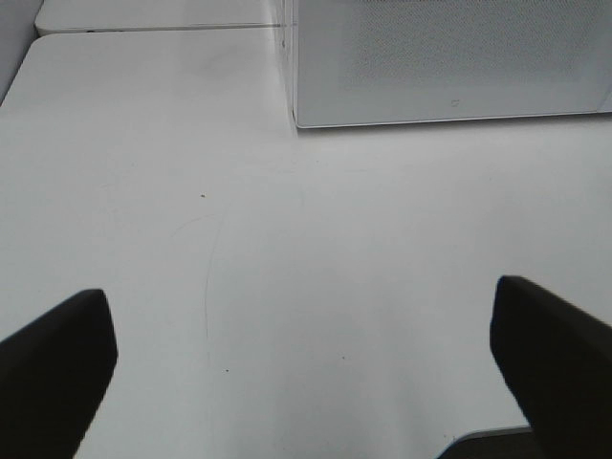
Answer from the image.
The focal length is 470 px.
Prompt: Operator question: is the microwave near (366,61) on the right of the gripper? Answer yes or no.
Response: yes

Prompt: How much farther forward along the approach axis is the microwave near (366,61) than the fingertips? Roughly is fine.
Response: The microwave near (366,61) is 0.39 meters ahead.

